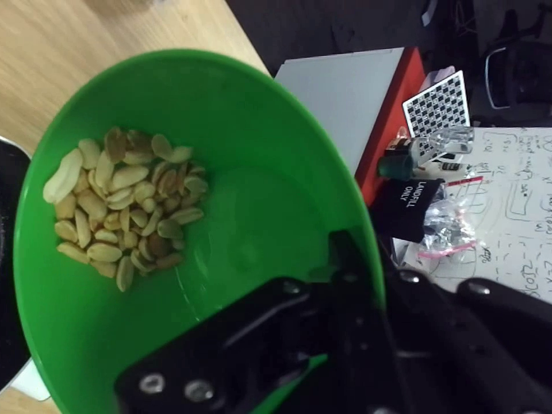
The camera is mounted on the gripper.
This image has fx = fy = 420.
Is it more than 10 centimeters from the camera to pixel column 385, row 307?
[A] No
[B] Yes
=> [B]
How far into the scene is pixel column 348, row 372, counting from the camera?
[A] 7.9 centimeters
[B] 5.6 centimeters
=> [A]
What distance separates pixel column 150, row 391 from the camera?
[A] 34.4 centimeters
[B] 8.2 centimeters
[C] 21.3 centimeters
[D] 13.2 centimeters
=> [B]
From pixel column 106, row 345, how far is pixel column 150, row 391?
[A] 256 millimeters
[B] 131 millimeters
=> [B]
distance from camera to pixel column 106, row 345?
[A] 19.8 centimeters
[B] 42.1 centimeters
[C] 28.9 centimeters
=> [A]
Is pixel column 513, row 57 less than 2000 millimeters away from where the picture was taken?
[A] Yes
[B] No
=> [B]
